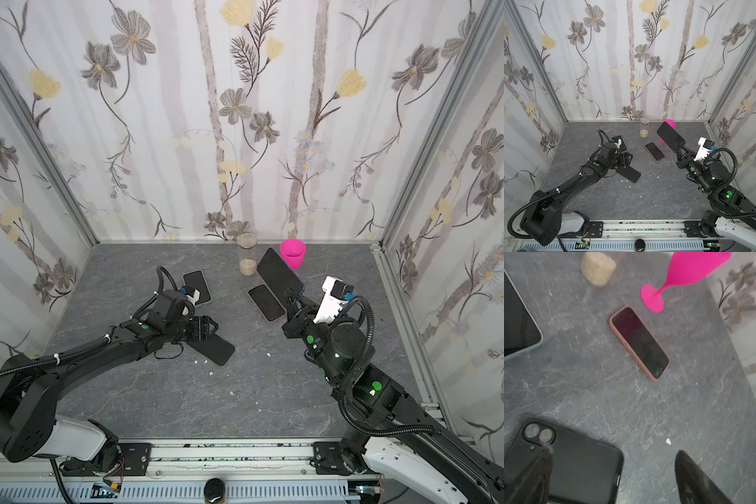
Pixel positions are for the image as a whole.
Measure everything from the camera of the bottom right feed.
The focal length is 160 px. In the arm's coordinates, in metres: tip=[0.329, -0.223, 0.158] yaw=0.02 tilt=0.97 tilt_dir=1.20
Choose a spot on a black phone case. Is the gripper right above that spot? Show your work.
Black phone case: pixel (577, 472)
Going straight down, the gripper lands at: (556, 447)
Offset right in the image ≈ 0.029 m
Offset up in the image ≈ -0.029 m
Image right, in the arm's axes = (cos(yaw), sin(yaw)) = (cos(0.02), sin(0.02)) = (1.000, 0.020)
Image up, in the arm's axes = (-sin(yaw), cos(yaw)) = (-0.020, 1.000)
Move = offset right · image right + offset up · image up = 0.029 · (1.000, 0.020) + (-0.029) · (-0.020, 1.000) = (0.030, -0.028) m
Goal = tip + move = (0.329, -0.223) + (0.030, -0.028) = (0.359, -0.251) m
Distance to move = √(0.030² + (-0.028)²) = 0.041 m
Lined up (within 0.02 m)? 0.041 ≥ 0.02, so no
